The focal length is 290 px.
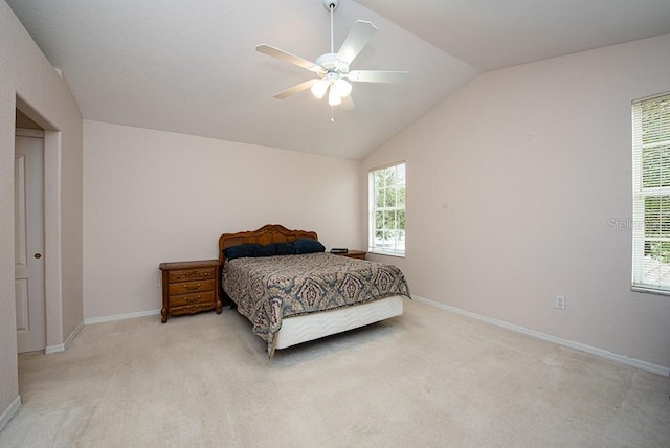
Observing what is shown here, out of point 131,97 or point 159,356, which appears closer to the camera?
point 159,356

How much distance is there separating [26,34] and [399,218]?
182 inches

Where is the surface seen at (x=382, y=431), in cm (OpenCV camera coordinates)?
(29, 126, 174)

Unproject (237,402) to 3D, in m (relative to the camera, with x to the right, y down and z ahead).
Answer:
(-0.69, 1.26, 2.02)

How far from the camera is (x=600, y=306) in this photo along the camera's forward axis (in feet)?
8.86

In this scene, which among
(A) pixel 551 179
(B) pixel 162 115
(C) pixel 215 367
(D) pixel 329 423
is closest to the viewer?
(D) pixel 329 423

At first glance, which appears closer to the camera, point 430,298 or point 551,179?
point 551,179

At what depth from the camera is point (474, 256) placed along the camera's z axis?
3732mm

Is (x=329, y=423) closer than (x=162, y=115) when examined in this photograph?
Yes

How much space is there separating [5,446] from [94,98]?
10.4 ft

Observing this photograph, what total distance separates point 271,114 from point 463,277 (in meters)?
3.38

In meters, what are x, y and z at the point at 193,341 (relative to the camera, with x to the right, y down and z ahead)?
(-1.49, 1.24, 3.02)

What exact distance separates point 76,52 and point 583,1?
13.5ft

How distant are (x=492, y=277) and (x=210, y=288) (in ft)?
11.9

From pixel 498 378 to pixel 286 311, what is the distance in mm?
1831

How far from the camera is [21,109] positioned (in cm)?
215

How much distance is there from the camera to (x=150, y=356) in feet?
8.80

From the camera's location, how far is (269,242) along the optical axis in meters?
4.65

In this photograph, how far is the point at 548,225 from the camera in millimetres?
3037

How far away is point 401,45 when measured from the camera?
295 centimetres

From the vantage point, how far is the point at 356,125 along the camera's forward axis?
438cm

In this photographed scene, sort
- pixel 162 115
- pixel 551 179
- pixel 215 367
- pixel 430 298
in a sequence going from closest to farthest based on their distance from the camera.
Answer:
pixel 215 367
pixel 551 179
pixel 162 115
pixel 430 298

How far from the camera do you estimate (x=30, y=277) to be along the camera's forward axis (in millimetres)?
2740
